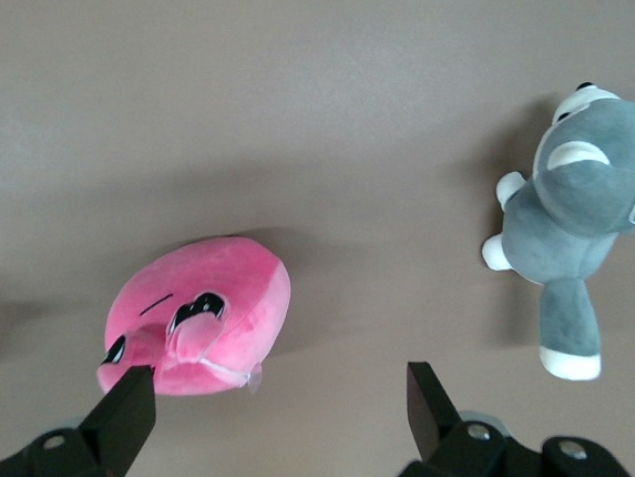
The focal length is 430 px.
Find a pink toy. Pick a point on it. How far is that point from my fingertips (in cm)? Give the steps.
Where the fingertips would meet: pixel (281, 371), depth ≈ 16.4 cm
Pink toy: pixel (200, 315), depth ≈ 31.4 cm
Ahead = object depth - fingertip depth = 31.4 - 16.4 = 15.0 cm
Right of the fingertips ≈ -6.9 cm
Down from the fingertips ≈ 1.4 cm
Distance = √(ahead² + right² + down²) = √(15.0² + (-6.9)² + 1.4²) = 16.6 cm
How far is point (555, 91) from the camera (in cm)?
46.0
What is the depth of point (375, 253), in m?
0.495
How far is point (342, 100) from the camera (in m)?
0.460
